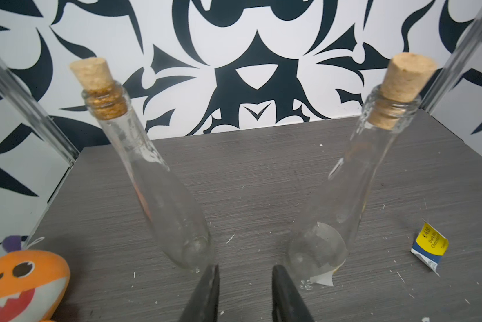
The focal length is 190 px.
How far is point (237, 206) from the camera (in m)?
0.448
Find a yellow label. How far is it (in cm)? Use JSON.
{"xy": [433, 242], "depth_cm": 36.3}
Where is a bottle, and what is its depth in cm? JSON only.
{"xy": [336, 195], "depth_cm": 17.9}
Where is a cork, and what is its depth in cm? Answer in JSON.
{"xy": [411, 68], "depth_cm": 10.6}
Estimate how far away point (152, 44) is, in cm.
46.5
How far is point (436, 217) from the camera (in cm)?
41.1
